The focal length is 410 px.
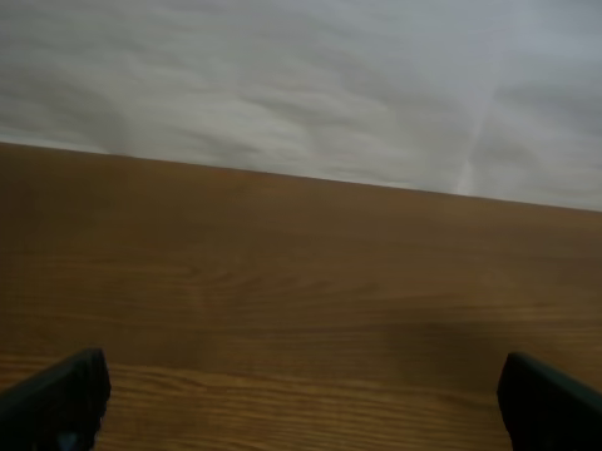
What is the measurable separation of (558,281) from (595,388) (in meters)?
0.17

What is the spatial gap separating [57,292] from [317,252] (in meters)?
0.26

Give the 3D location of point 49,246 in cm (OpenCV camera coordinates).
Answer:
(-26.2, 2.2, 42.0)

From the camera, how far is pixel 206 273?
41.0 cm

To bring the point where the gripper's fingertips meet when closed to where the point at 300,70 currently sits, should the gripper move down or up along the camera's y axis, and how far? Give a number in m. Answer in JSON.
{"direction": "up", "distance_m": 0.255}

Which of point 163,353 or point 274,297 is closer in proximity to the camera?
point 163,353

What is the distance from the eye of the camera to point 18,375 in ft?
0.94

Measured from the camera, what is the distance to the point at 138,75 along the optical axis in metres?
0.58

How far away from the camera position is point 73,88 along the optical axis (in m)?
0.59

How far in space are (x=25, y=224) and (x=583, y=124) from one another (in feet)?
2.51

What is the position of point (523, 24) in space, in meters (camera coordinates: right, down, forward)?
(0.298, -0.269, 0.541)

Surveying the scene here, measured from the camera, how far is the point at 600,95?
1.923 feet

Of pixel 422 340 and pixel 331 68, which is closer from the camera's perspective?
pixel 422 340

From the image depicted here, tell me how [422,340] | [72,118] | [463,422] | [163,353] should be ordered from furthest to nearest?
1. [72,118]
2. [422,340]
3. [163,353]
4. [463,422]

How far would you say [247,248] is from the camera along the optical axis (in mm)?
457

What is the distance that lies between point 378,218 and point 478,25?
0.29m

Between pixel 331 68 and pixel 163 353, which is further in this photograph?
pixel 331 68

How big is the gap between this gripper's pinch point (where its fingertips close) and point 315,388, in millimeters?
227

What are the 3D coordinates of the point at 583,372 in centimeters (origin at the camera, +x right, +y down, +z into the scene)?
(24.5, 12.8, 35.0)

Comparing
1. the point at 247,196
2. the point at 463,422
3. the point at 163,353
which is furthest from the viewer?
the point at 247,196

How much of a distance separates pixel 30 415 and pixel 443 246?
1.629 ft

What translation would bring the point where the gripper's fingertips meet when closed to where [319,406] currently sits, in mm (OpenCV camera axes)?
(14, 95, 196)

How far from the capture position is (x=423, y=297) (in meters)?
0.42

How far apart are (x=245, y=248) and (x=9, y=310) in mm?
223

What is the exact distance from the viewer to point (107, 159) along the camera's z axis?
62.6cm

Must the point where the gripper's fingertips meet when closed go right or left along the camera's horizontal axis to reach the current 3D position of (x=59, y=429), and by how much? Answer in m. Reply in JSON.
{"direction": "left", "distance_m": 0.050}

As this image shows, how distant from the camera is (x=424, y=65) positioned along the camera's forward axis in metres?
0.57
